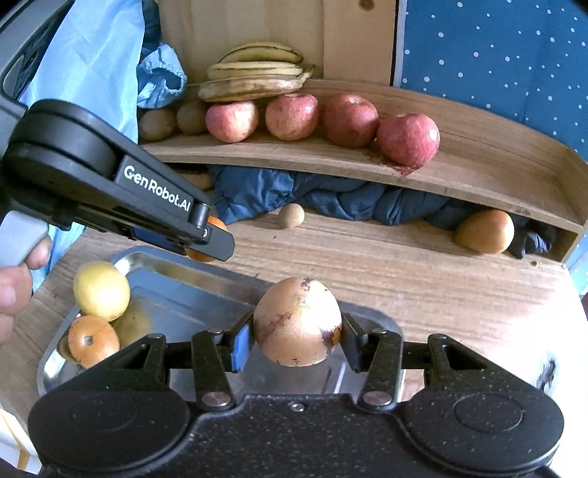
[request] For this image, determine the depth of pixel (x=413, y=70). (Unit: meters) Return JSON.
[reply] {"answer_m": 0.268}
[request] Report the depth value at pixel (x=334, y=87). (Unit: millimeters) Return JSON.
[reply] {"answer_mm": 304}
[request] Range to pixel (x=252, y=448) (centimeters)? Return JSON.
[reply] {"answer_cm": 4.1}
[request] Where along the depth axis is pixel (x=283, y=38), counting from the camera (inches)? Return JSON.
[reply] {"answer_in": 11.3}
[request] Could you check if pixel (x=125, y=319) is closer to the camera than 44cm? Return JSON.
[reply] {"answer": true}
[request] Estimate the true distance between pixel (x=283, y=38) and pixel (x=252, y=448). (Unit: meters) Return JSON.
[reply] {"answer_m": 0.406}
